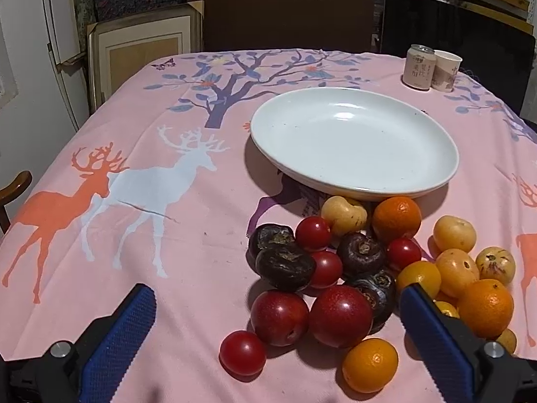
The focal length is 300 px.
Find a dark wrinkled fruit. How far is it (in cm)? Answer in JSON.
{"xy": [287, 268], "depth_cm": 18.9}
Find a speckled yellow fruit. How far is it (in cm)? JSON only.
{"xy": [368, 367], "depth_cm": 15.3}
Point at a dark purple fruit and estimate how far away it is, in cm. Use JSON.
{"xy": [377, 288], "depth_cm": 20.0}
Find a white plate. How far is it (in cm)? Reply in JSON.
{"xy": [342, 141], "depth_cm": 37.0}
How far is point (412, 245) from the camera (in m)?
0.229
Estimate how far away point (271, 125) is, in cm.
37.8
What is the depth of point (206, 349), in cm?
18.2
